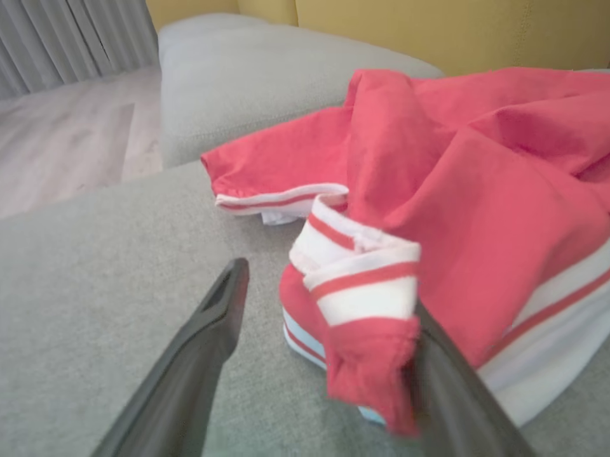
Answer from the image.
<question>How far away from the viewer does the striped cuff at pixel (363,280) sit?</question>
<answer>The striped cuff at pixel (363,280) sits about 7.8 cm away.</answer>
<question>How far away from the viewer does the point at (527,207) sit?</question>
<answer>The point at (527,207) sits about 11.0 cm away.</answer>
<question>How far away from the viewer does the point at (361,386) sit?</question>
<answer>The point at (361,386) sits about 7.4 cm away.</answer>
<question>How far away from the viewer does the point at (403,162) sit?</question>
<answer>The point at (403,162) sits about 12.4 cm away.</answer>
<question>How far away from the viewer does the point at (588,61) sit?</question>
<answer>The point at (588,61) sits about 59.2 cm away.</answer>
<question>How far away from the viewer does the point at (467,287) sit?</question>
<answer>The point at (467,287) sits about 9.8 cm away.</answer>
